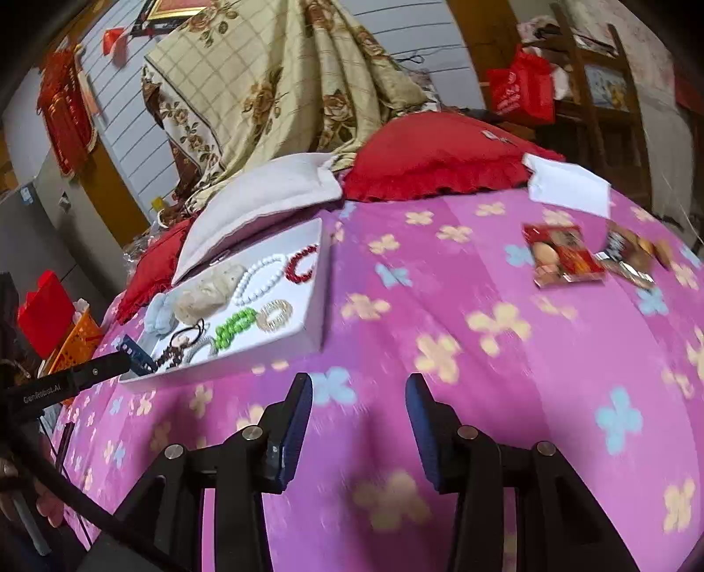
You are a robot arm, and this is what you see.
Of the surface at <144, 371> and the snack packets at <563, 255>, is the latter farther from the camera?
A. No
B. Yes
A
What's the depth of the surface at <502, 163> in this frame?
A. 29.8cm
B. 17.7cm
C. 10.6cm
A
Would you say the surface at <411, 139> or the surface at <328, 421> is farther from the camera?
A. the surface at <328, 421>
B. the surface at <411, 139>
B
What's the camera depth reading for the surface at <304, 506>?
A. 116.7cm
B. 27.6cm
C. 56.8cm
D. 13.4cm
D
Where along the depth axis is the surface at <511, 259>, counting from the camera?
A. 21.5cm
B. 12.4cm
A
